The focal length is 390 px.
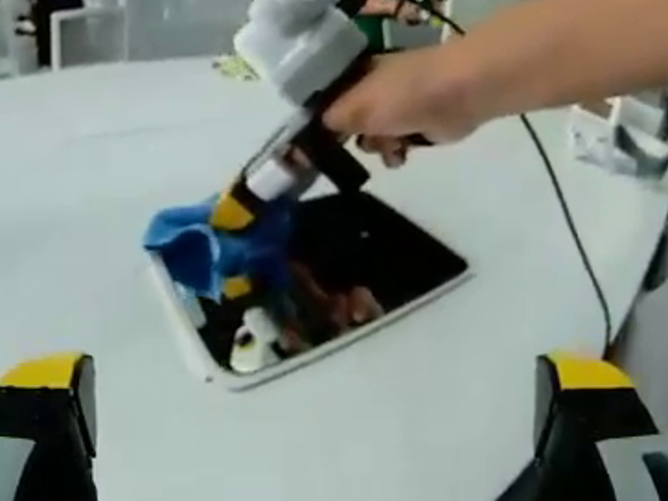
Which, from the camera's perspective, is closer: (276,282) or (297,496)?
(297,496)

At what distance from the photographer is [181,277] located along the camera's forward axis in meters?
0.273

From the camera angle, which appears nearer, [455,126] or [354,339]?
[455,126]

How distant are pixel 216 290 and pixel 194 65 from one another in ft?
2.889

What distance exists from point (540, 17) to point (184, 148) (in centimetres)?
43.3

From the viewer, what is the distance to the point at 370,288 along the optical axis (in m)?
0.296

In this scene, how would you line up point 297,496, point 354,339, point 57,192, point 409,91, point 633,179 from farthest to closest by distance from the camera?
1. point 633,179
2. point 57,192
3. point 354,339
4. point 409,91
5. point 297,496

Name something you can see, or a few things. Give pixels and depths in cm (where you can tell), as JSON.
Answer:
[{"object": "blue cleaning cloth", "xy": [195, 244], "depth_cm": 28.3}, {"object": "cable", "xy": [578, 244]}, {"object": "mirror", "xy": [368, 271]}]

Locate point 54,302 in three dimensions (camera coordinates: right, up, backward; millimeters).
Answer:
(-196, -46, -227)

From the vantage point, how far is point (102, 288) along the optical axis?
0.822 ft

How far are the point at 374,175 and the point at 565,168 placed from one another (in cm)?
41.4

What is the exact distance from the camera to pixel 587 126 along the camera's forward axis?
0.713 meters

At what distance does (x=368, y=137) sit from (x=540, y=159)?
1.751ft

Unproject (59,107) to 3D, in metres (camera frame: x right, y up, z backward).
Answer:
(-0.499, 0.241, -0.548)

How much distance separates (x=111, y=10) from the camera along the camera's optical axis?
1.336 metres

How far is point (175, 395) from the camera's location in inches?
7.85

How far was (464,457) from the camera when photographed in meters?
0.191

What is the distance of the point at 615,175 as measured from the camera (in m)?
0.647
